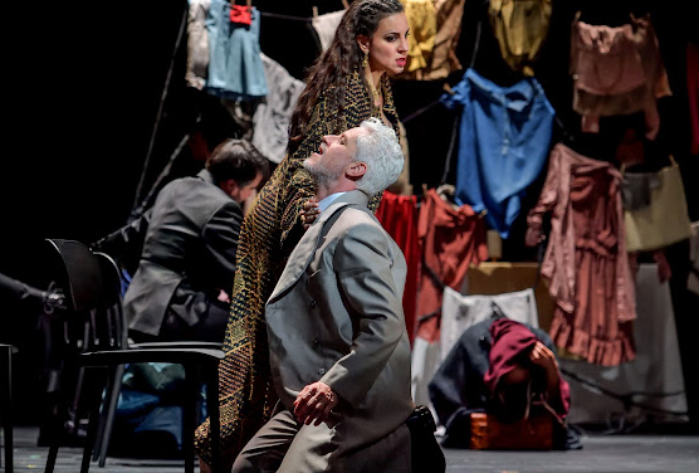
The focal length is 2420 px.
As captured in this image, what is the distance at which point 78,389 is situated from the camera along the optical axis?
1138 cm

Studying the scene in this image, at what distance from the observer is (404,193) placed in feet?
45.2

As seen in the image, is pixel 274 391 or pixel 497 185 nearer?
pixel 274 391

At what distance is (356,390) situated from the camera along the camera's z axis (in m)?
5.63

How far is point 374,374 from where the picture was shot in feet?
18.6

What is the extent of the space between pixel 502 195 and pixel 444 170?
76 centimetres

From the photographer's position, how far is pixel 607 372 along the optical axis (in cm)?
1434

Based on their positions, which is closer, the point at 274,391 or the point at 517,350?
the point at 274,391

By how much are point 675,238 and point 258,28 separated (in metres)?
2.74

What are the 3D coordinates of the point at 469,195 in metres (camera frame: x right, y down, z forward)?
(0.69, -0.24, 13.94)

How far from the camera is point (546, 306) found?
14137mm

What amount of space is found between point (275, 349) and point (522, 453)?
5.03 metres

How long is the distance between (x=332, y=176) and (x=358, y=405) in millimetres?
703

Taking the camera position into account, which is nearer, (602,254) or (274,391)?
(274,391)

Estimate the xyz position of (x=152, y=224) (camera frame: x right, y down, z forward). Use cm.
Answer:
(-80, -5, 985)

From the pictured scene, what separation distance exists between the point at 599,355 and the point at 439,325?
3.08 ft

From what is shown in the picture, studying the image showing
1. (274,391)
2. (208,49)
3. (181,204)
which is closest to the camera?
(274,391)

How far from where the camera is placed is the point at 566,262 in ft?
45.7

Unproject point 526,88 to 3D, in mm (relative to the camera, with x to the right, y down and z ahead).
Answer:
(1021, -854, 13975)

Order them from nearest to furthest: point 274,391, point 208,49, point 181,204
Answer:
point 274,391, point 181,204, point 208,49

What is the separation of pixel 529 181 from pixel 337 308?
804cm

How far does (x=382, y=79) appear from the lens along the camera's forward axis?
6.95 m

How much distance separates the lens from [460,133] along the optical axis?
14.0 meters
